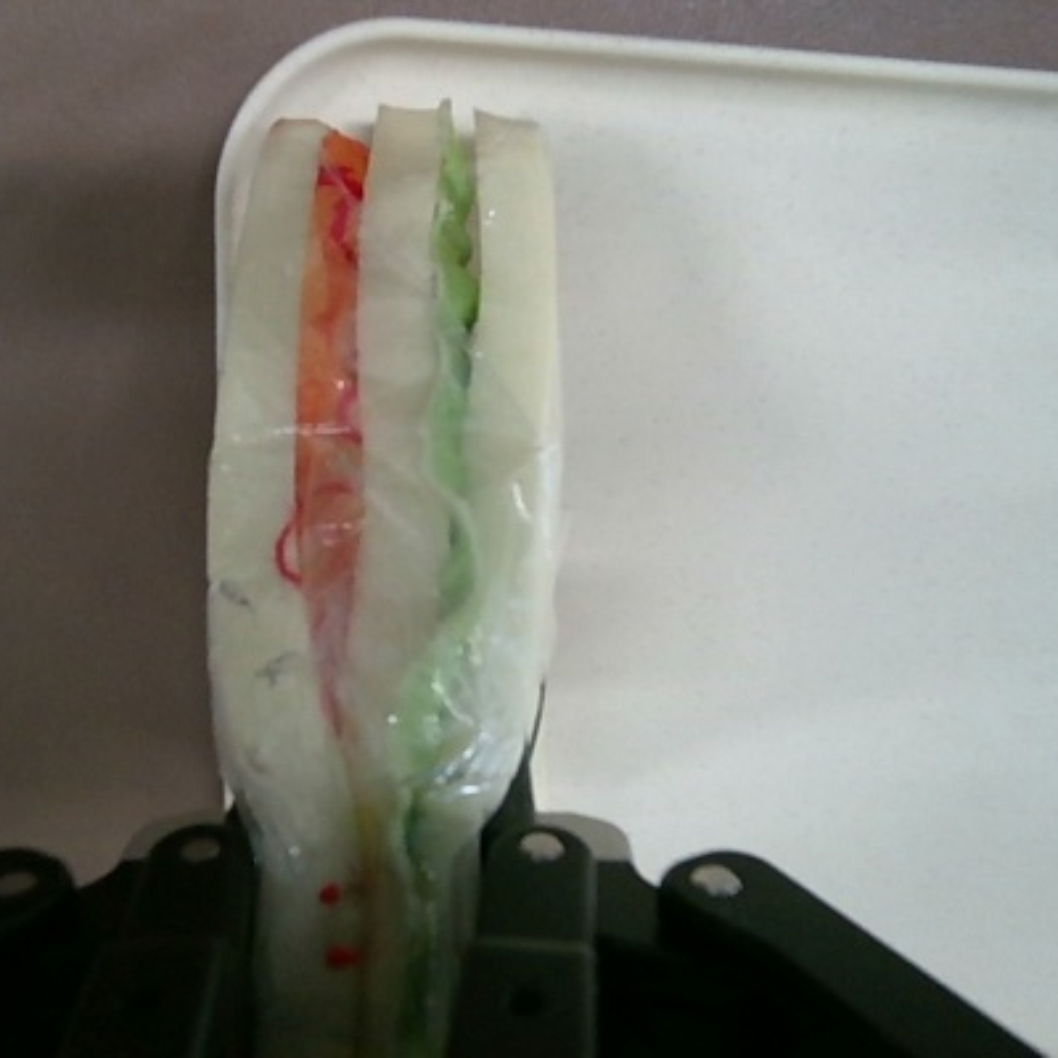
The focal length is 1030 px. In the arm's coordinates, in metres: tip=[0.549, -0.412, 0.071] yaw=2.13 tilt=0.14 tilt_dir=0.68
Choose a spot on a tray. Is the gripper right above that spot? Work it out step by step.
Tray: at (937, 583)
Spot straight below the gripper: (416, 579)
Offset right in the image ≈ 0.119 m
Offset up in the image ≈ -0.004 m
Image right, in the arm's axes = (cos(yaw), sin(yaw)) = (cos(2.13), sin(2.13)) = (-0.531, 0.848)
Image up, in the arm's axes = (-sin(yaw), cos(yaw)) = (-0.848, -0.531)
Move = offset right * image right + offset up * image up = 0.119 * (-0.531, 0.848) + (-0.004) * (-0.848, -0.531) = (-0.060, 0.103) m
New position = tip + move = (0.549, -0.412) + (-0.060, 0.103) = (0.489, -0.309) m
Length of the move = sqrt((-0.060)^2 + 0.103^2) = 0.119 m
Lined up (within 0.02 m)? 0.119 >= 0.02, so no
